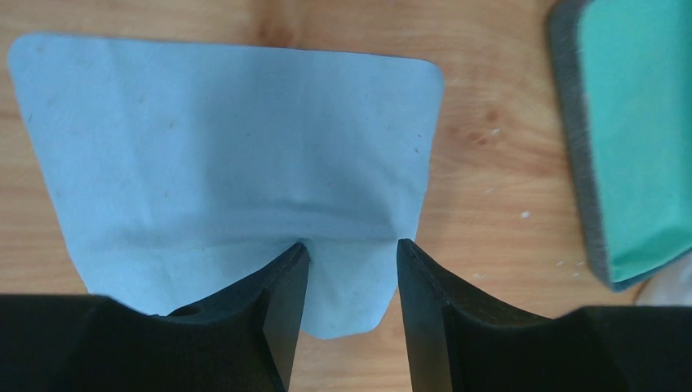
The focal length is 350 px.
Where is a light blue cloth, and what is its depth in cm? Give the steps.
Position in the image: (221, 138)
Endpoints: (44, 177), (421, 201)
Size in the image = √((421 - 44)² + (201 - 177)²) = 378 px
Real size ≈ 13.8 cm
Depth = focal length · real size / size in the image = 350 · 13.8 / 378 = 12.8 cm
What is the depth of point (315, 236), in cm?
14.6
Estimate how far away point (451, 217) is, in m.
0.164
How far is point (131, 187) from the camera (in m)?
0.121
